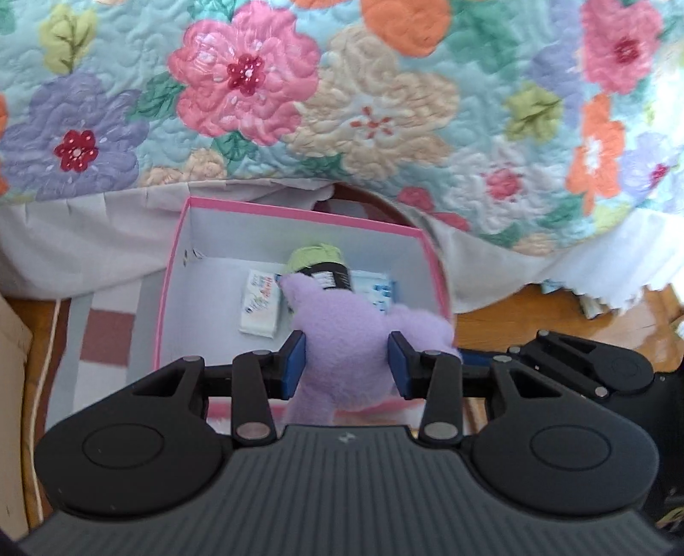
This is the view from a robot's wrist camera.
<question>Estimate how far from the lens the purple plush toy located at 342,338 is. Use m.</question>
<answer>0.147</answer>
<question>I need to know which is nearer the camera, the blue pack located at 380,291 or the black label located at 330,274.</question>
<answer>black label</answer>
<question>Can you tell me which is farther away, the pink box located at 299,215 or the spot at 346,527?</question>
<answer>pink box located at 299,215</answer>
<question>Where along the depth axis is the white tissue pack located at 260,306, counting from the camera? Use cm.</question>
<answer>36.1</answer>
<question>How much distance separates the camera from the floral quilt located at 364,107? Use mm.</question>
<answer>266</answer>
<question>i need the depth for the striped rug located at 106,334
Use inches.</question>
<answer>11.5</answer>
